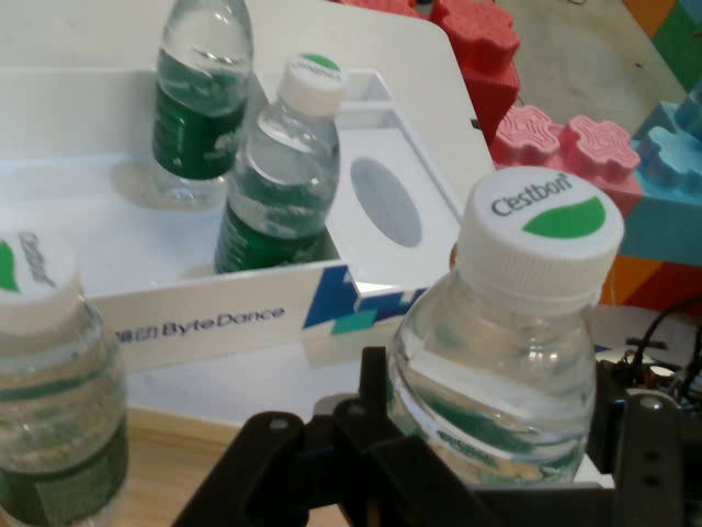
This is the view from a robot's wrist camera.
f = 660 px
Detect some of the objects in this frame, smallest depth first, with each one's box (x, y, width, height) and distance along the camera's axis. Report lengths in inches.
white tray: [0, 70, 462, 299]; 19.6 in
red building block: [440, 3, 80, 69]; 35.4 in
red building block: [462, 63, 58, 81]; 36.7 in
pink building block: [490, 105, 153, 111]; 42.8 in
blue building block: [636, 127, 66, 84]; 43.4 in
blue building block: [632, 101, 48, 40]; 51.1 in

